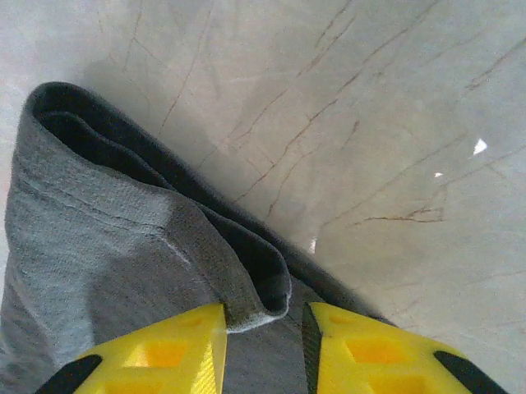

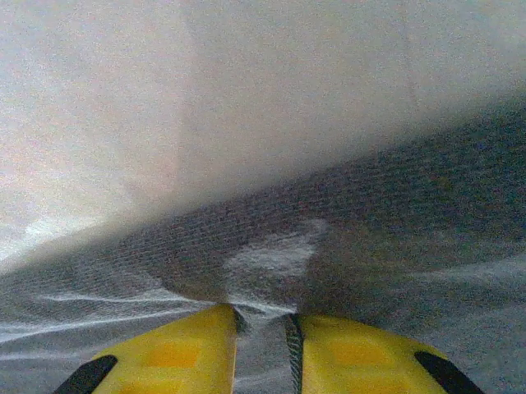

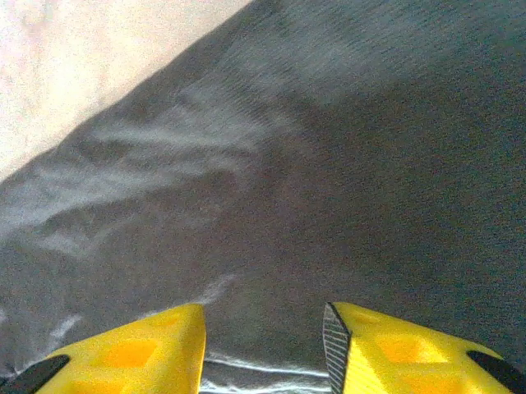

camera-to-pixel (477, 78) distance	71 millimeters.
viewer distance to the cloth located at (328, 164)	94 millimeters.
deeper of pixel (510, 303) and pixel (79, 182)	Pixel (79, 182).
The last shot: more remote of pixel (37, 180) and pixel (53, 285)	Pixel (53, 285).
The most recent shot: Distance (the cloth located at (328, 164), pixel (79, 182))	111 millimeters.
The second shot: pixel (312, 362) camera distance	61 millimeters.
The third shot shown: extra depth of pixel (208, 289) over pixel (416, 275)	43 millimeters.
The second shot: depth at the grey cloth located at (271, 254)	70 millimeters.
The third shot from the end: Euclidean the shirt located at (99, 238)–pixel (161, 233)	24 millimeters.
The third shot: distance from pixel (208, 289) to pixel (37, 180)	98 millimeters.
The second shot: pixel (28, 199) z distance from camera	68 millimeters.
